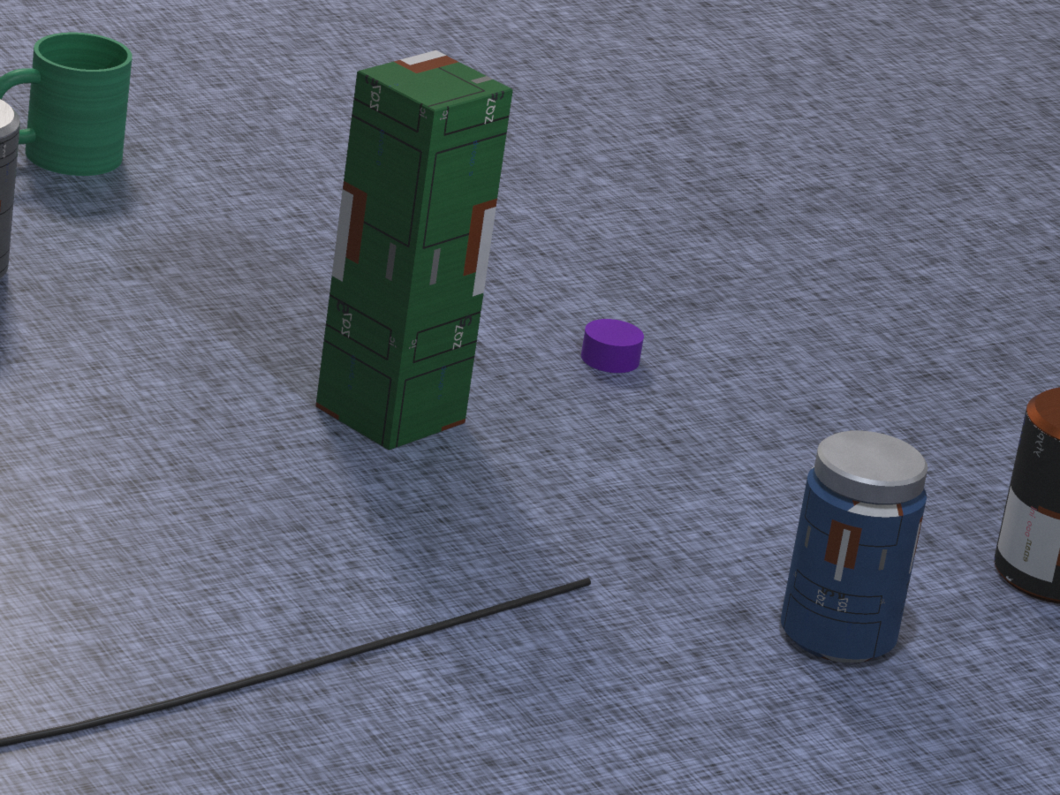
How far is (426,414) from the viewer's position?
2.407 metres

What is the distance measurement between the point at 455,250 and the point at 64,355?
10.39 inches

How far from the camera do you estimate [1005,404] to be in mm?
2565

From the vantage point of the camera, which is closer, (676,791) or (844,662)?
(676,791)

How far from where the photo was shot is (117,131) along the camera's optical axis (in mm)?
2686

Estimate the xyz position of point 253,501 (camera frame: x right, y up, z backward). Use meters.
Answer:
(-0.160, -0.060, -2.318)

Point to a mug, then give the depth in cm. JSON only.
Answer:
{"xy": [75, 102], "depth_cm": 265.8}

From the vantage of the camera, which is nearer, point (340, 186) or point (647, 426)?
point (647, 426)

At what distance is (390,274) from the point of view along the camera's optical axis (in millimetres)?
2354

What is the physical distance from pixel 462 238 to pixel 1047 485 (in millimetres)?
373

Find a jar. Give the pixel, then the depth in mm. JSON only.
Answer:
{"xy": [855, 546], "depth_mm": 2204}

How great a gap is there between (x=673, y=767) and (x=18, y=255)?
66.3cm

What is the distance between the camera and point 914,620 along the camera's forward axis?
229.8cm

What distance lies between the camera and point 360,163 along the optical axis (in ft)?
7.705

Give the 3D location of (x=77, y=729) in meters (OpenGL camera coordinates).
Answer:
(-0.235, -0.172, -2.073)

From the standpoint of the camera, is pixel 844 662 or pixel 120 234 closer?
pixel 844 662

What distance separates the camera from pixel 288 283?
2580 mm

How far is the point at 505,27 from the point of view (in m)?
3.021

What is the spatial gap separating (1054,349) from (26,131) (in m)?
0.702
